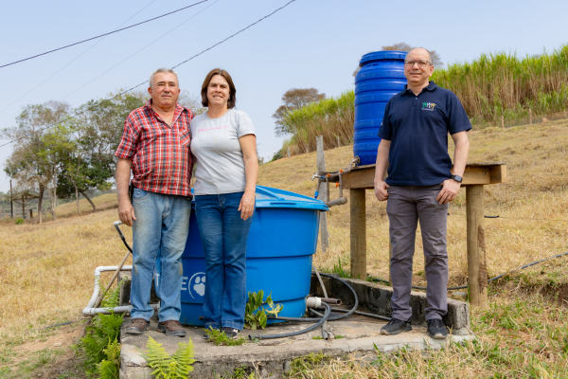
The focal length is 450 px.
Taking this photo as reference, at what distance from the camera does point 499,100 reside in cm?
1616

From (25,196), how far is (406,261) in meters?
35.7

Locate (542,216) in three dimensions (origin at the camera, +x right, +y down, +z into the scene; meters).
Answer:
(3.36, 0.35, 5.82)

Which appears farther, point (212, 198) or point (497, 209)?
point (497, 209)

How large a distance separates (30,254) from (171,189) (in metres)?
9.28

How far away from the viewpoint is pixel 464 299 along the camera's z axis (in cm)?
377

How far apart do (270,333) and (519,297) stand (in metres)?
2.14

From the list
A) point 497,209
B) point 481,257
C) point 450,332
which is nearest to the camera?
point 450,332

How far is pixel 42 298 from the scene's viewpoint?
18.8 ft

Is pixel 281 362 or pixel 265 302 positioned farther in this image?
pixel 265 302

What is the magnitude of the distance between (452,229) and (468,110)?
12400mm

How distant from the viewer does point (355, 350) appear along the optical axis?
2545mm

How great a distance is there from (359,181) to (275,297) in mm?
1348

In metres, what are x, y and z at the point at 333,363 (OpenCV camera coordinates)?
(0.27, 0.96, 2.46)

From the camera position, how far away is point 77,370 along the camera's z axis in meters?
3.25

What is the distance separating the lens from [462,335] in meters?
2.71

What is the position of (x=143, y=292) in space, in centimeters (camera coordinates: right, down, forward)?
(-89, 65, 283)

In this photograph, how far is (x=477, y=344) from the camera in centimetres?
262

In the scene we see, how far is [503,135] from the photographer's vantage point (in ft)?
43.4

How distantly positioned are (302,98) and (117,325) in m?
49.2

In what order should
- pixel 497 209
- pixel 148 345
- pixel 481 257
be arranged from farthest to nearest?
1. pixel 497 209
2. pixel 481 257
3. pixel 148 345

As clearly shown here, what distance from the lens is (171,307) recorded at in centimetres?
290

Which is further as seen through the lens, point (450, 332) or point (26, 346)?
point (26, 346)
